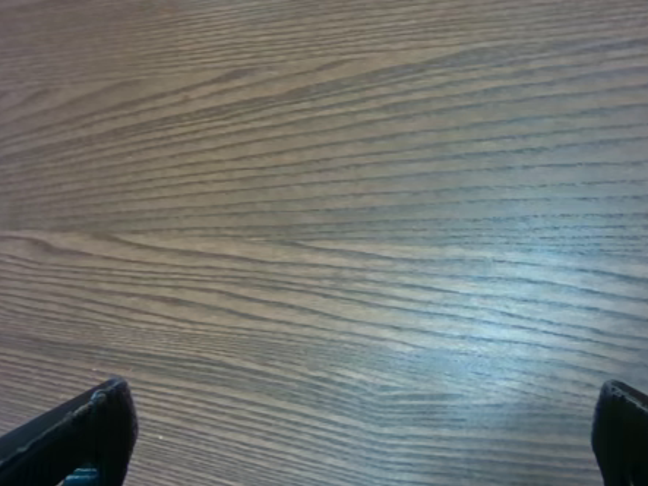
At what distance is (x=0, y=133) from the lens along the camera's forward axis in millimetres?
405

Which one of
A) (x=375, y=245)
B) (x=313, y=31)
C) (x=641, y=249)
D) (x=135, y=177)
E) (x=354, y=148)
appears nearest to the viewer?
(x=641, y=249)

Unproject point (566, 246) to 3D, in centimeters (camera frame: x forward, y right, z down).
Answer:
(22.3, 11.9, 0.2)

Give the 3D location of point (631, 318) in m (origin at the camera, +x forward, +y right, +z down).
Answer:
(0.206, 0.140, 0.035)

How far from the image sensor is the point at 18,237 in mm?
365

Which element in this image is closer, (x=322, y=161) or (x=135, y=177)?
(x=322, y=161)

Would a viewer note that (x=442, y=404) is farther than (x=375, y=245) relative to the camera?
No

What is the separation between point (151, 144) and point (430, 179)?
201 millimetres

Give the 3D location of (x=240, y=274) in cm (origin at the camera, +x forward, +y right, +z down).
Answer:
(28.8, -4.9, 1.9)

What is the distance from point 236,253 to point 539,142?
7.23 inches

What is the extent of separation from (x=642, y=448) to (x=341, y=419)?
0.600 ft

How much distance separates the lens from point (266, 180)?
298mm

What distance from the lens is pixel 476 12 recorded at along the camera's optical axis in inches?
10.79

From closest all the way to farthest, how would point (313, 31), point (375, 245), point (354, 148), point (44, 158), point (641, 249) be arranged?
point (641, 249), point (375, 245), point (354, 148), point (313, 31), point (44, 158)

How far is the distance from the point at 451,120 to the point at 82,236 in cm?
26.0

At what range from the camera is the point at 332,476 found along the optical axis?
0.782 feet

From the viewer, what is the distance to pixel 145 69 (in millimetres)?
364

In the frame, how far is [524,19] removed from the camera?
261 mm

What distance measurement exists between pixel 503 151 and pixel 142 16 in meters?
0.303

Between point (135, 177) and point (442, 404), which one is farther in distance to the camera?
point (135, 177)

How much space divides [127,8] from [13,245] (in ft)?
0.673

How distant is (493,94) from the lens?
25.7cm

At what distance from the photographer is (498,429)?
0.216 meters
